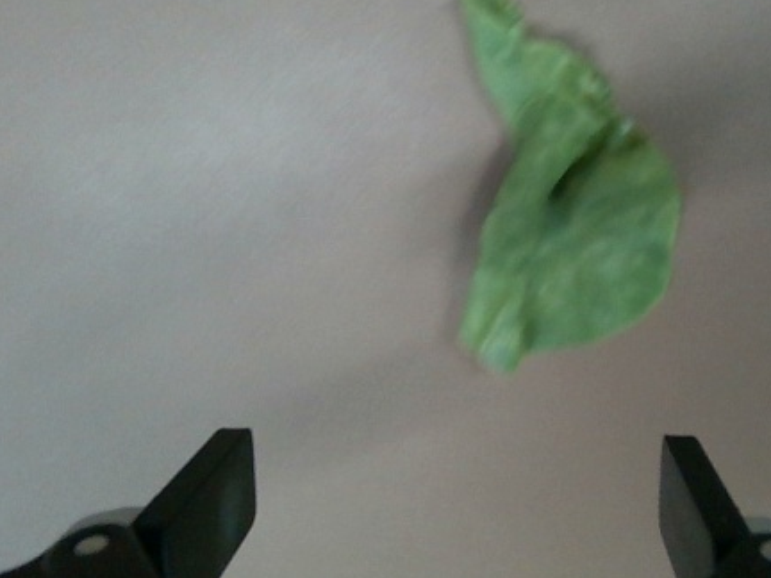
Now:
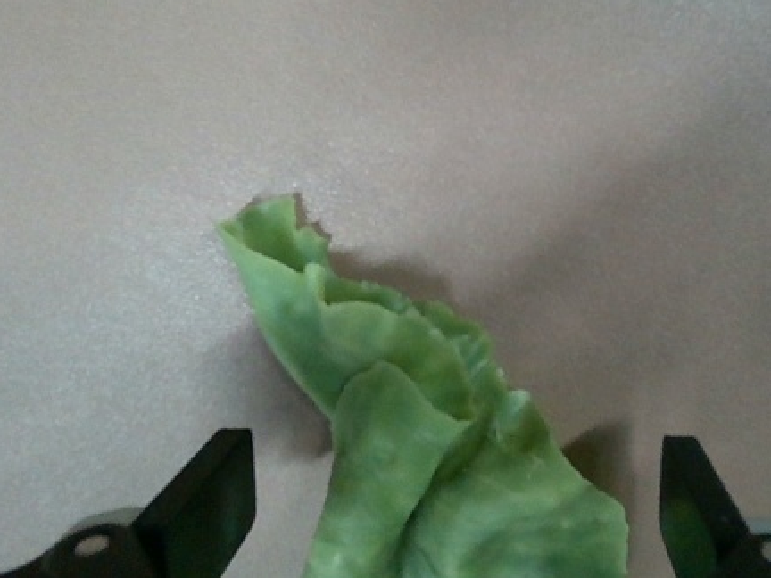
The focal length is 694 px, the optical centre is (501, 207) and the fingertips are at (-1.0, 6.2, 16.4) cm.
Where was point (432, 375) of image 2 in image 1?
[582, 99]
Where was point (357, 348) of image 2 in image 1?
[539, 76]
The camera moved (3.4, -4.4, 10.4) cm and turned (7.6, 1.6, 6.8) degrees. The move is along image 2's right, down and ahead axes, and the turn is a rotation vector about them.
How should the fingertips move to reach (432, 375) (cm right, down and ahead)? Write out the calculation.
In image 1: (582, 99)
Lens distortion: small
With the camera's turn undone = (582, 99) rotated by (-7.6, -1.6, -6.8) degrees = (554, 184)
Disparity in y = 184 - 375 = -191 px
Pixels from centre = 184 - 207 = -23 px
Depth = (focal length · move down - pixels from centre · move ahead) / disparity = (694 · (-4.4) - (-23) · 10.4) / (-191) = (-3053.6 - (-239.2)) / (-191) = -2814.4 / (-191) = 14.7 cm
Right of the camera = (x - centre x) · depth / focal length = (432 - 501) · 14.7 / 694 = -1.5 cm
Down from the camera = (y - centre y) · depth / focal length = (375 - 207) · 14.7 / 694 = 3.6 cm
Offset = (right, down, depth) - fingertips = (-1.5, 3.6, 14.7) - (-1.0, 6.2, 16.4) = (-0.5, -2.6, -1.7) cm
Between the fingers? no
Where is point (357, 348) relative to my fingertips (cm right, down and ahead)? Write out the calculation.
In image 1: (539, 76)
Lens distortion: small
With the camera's turn undone = (539, 76) rotated by (-7.6, -1.6, -6.8) degrees = (509, 167)
Disparity in y = 167 - 348 = -181 px
Pixels from centre = 167 - 207 = -40 px
Depth = (focal length · move down - pixels from centre · move ahead) / disparity = (694 · (-4.4) - (-40) · 10.4) / (-181) = (-3053.6 - (-416)) / (-181) = -2637.6 / (-181) = 14.6 cm
Right of the camera = (x - centre x) · depth / focal length = (357 - 501) · 14.6 / 694 = -3.0 cm
Down from the camera = (y - centre y) · depth / focal length = (348 - 207) · 14.6 / 694 = 3.0 cm
Offset = (right, down, depth) - fingertips = (-3.0, 3.0, 14.6) - (-1.0, 6.2, 16.4) = (-2.0, -3.2, -1.8) cm
Between the fingers? no
